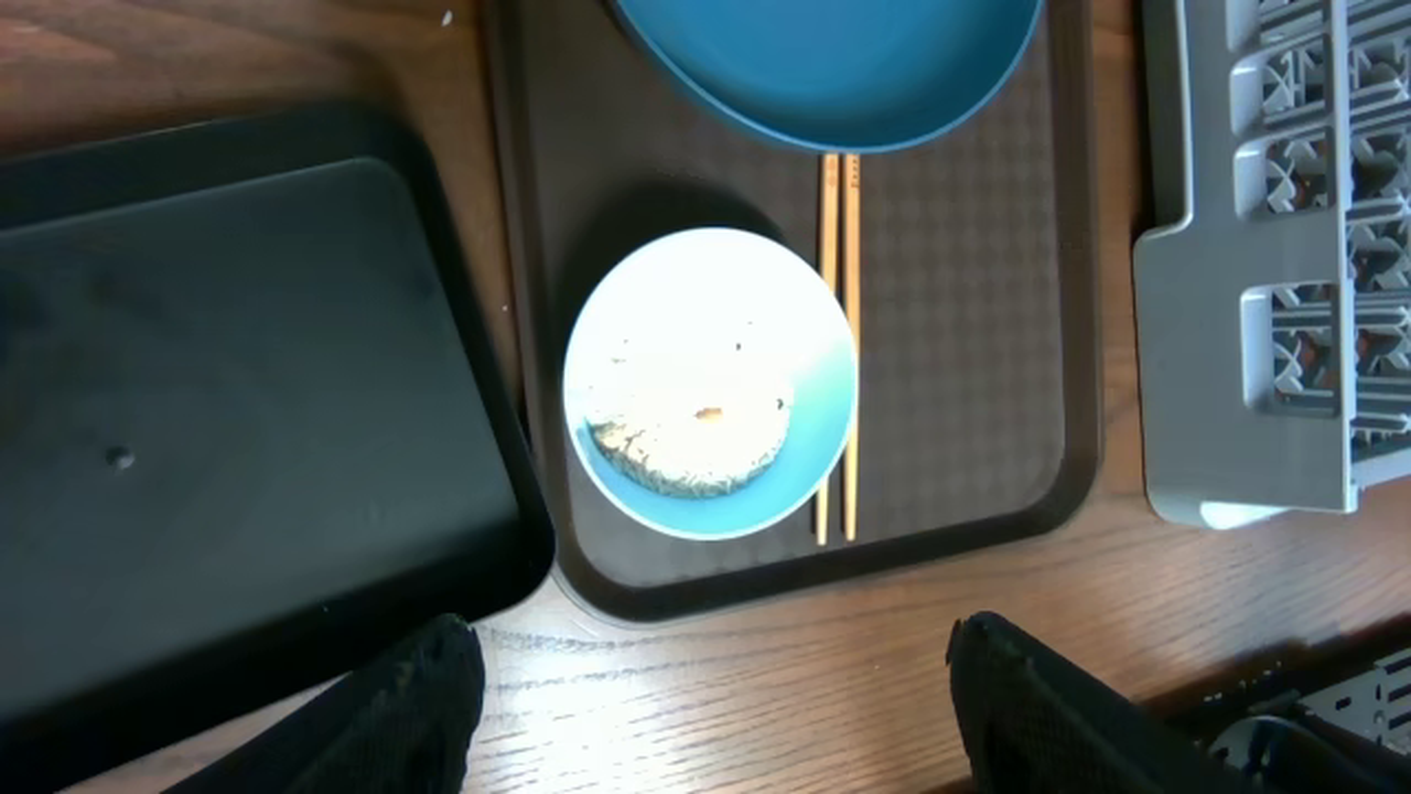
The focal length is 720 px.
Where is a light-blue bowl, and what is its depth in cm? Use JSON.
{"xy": [708, 276], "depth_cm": 29.3}
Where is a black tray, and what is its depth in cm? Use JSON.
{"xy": [272, 499], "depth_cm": 27.3}
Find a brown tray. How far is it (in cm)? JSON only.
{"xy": [629, 166], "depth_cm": 30.9}
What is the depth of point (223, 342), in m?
0.264
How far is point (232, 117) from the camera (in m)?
0.261
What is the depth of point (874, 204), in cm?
34.9
